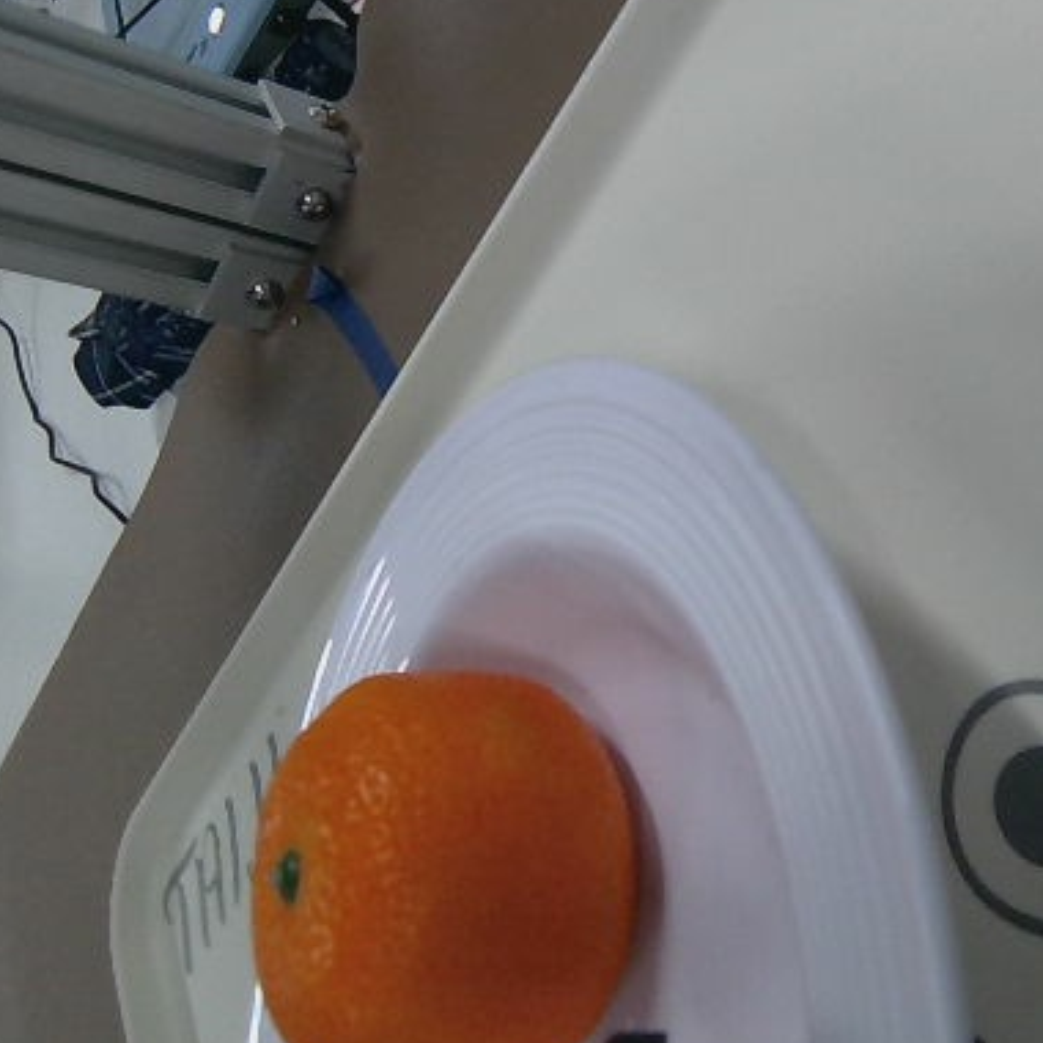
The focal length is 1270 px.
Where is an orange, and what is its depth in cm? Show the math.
Location: (443, 885)
Edges: (253, 875), (635, 875)
Size in pixels = 635 − 253 = 382 px
Physical size ≈ 6.0 cm
Distance from the camera = focal length × physical size ÷ size in pixels = 1270 × 6.0 ÷ 382 = 19.9 cm
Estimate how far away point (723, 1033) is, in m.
0.195
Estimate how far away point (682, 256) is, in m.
0.261
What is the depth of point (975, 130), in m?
0.213
